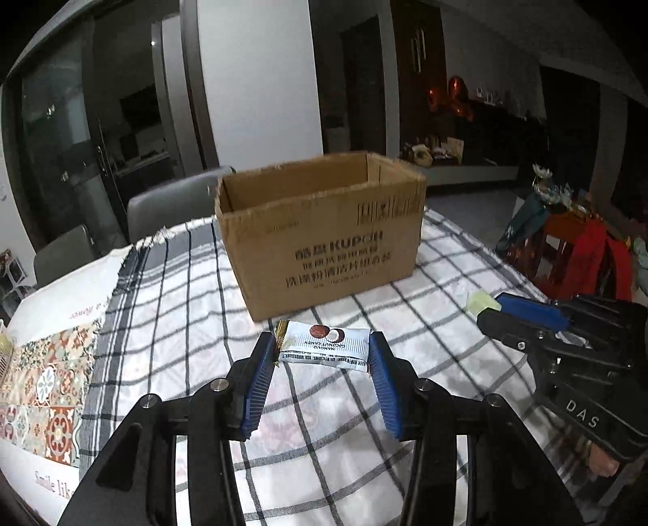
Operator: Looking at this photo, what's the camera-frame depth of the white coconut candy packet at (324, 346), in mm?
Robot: 114 mm or so.
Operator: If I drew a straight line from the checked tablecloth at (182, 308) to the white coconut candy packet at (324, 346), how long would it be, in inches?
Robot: It's about 12.3 in.
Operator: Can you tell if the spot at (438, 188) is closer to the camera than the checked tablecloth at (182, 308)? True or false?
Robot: false
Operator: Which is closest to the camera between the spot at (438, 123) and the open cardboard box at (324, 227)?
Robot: That's the open cardboard box at (324, 227).
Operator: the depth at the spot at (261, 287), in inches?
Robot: About 10.8 in from the camera.
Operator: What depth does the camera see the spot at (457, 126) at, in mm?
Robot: Estimated at 2048 mm.
